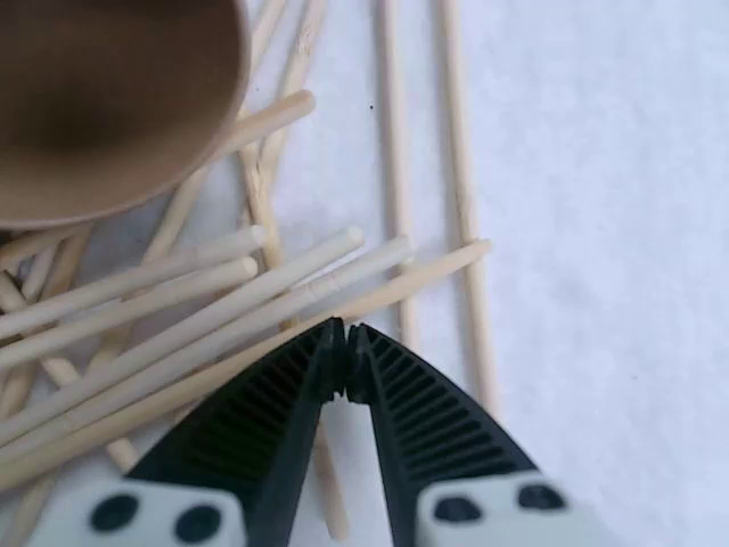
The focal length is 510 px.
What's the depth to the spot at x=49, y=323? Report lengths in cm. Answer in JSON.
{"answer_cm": 13.7}

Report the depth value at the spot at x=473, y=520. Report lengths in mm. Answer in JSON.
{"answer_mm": 74}

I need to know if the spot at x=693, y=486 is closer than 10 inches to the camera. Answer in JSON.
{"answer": true}

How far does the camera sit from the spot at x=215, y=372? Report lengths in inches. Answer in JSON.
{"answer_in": 5.3}

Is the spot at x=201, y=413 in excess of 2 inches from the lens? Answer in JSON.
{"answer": true}

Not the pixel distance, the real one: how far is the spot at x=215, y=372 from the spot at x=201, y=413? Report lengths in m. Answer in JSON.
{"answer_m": 0.039}

